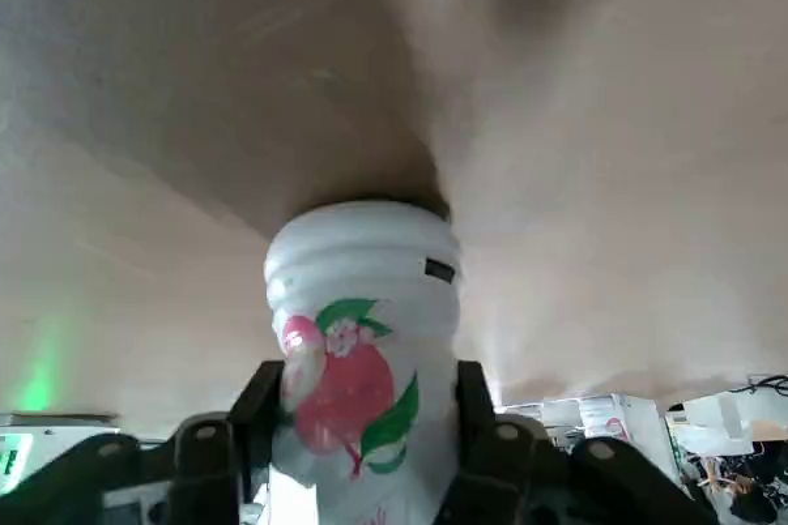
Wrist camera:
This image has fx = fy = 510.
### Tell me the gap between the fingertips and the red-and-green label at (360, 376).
3.7 centimeters

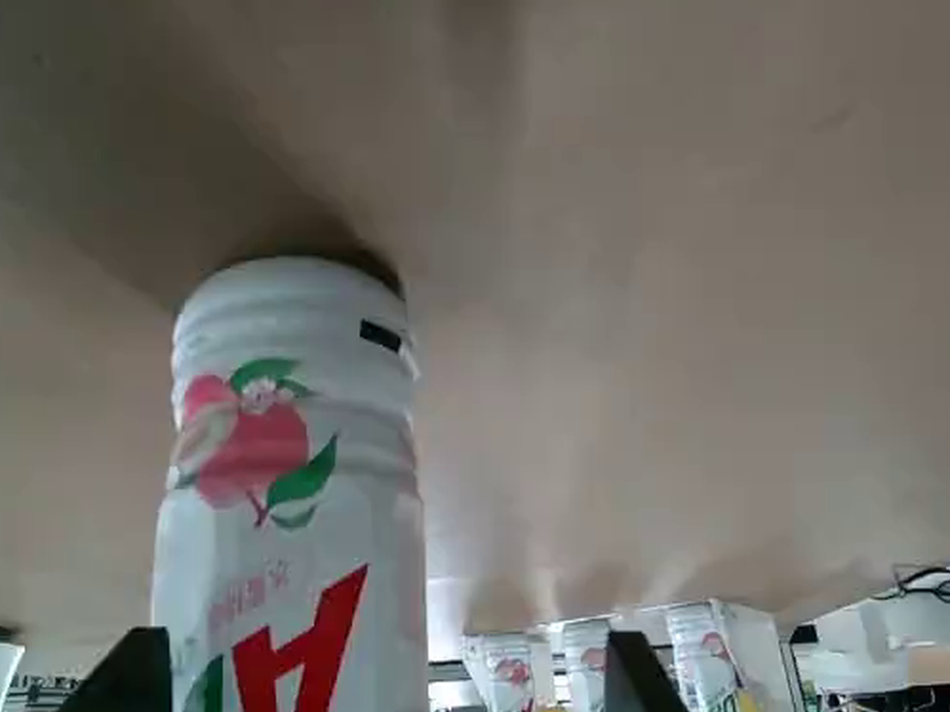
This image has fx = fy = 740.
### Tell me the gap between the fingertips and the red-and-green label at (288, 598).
2.4 centimeters

